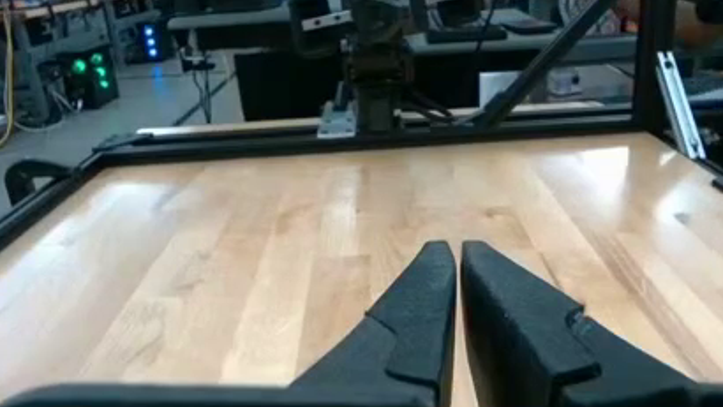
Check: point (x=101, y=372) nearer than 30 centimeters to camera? No
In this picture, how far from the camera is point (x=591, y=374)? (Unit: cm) 5.9 centimeters
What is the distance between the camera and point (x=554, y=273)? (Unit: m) 0.455 meters
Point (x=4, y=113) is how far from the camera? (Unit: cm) 477.1 centimeters
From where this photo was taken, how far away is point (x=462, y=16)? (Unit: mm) 598 millimeters
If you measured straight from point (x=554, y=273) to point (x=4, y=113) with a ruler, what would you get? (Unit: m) 5.325 meters
